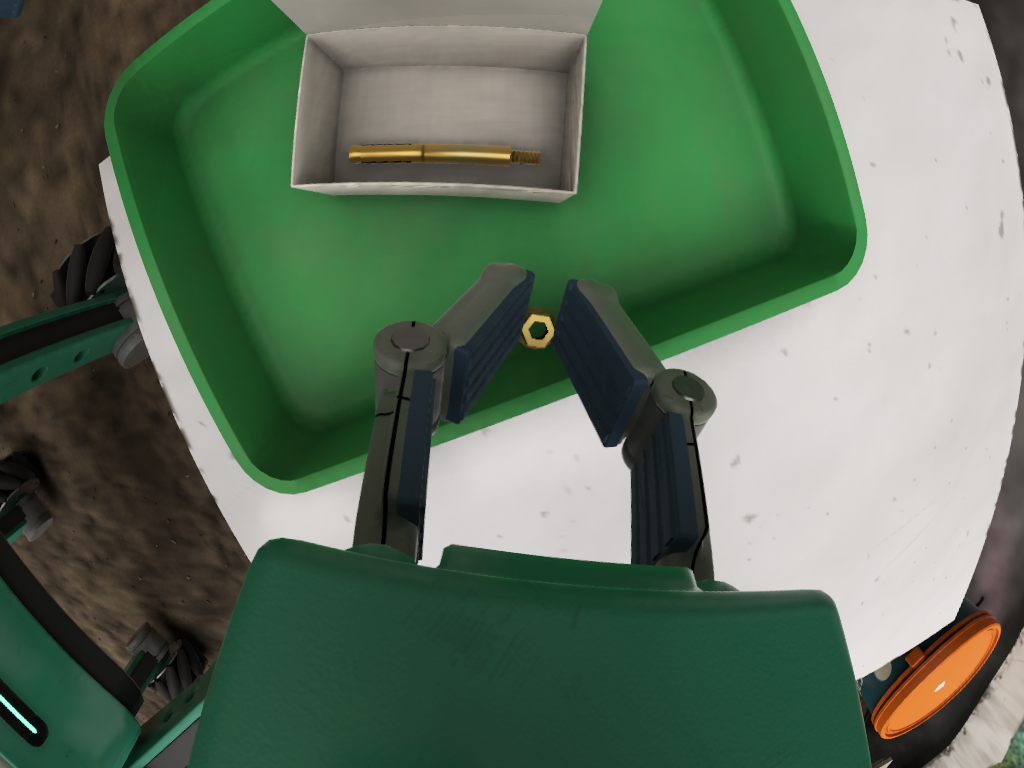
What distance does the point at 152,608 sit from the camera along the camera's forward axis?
534 millimetres

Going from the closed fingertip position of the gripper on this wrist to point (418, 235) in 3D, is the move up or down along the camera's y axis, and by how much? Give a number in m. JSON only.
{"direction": "up", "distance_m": 0.048}

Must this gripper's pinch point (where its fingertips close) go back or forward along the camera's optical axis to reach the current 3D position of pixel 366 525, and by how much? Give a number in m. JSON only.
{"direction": "back", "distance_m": 0.058}

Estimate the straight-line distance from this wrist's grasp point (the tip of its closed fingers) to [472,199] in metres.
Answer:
0.09

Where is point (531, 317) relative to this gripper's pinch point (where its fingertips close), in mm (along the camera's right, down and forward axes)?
(-3, -3, 8)

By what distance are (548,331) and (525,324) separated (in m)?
0.01

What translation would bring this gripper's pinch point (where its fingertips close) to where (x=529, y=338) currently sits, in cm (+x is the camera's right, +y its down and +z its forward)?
(-0.3, 0.3, 0.9)

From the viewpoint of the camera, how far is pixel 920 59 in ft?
0.52

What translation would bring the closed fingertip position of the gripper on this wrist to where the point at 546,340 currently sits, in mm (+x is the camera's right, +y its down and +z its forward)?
(2, 3, 10)

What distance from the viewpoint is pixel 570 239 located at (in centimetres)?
19.6

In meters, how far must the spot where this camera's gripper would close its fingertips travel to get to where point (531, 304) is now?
0.08

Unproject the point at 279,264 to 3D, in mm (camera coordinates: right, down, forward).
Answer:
(-108, -55, 195)

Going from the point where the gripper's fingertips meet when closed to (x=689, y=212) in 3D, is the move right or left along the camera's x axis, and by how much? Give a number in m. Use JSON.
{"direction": "right", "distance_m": 0.072}

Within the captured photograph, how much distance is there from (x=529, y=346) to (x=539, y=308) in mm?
12

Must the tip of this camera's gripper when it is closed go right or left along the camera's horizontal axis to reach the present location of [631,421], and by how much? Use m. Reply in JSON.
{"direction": "right", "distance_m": 0.019}

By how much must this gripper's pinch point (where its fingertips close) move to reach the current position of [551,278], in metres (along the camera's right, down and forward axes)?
(0.009, -0.030, 0.076)

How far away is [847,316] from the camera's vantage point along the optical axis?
0.689 ft

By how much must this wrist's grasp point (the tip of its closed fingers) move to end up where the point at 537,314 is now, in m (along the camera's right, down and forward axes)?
(-0.001, -0.004, 0.008)

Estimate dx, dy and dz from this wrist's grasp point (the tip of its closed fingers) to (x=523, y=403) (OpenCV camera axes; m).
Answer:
(-0.004, 0.023, 0.047)
